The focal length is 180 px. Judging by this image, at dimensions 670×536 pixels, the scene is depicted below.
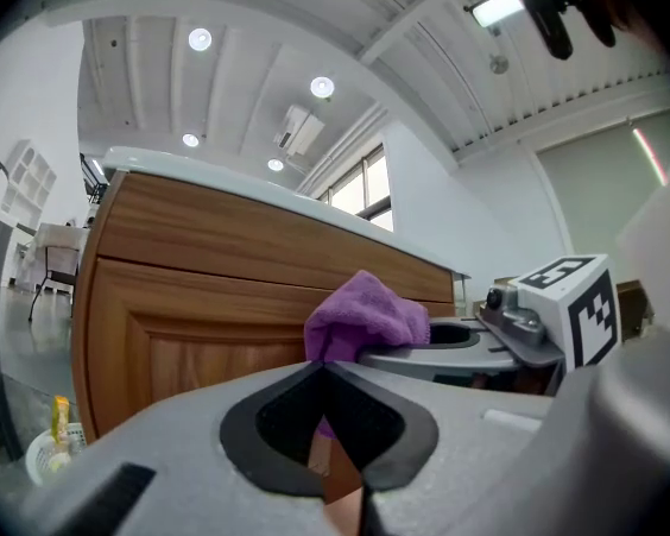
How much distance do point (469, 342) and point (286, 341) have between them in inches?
5.81

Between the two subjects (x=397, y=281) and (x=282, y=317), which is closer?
(x=282, y=317)

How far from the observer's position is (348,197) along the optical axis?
5077 millimetres

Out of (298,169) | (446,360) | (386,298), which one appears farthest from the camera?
(298,169)

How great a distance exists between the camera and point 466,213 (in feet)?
7.100

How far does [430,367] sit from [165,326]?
0.181m

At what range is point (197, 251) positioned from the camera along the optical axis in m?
0.117

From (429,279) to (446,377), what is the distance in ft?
0.858

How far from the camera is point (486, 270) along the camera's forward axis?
6.140 feet

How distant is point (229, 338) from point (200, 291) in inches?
1.71

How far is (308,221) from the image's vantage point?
0.594 ft

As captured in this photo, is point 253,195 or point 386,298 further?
point 253,195

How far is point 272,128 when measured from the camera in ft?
13.590

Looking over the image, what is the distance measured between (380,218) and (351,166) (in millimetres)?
2247

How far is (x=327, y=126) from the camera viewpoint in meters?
4.149

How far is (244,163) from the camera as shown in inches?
200.79

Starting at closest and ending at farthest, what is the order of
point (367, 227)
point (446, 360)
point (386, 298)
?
point (446, 360)
point (386, 298)
point (367, 227)

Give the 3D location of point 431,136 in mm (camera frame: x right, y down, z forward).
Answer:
(1252, -1688, 1884)

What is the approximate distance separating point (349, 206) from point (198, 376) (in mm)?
5198

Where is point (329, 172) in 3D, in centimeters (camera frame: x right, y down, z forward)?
(-14.3, -300.9, 533.6)

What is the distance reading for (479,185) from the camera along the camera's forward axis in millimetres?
2024

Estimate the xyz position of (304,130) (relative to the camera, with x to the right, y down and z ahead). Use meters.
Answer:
(-0.775, -3.788, 4.220)

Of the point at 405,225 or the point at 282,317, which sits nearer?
the point at 282,317
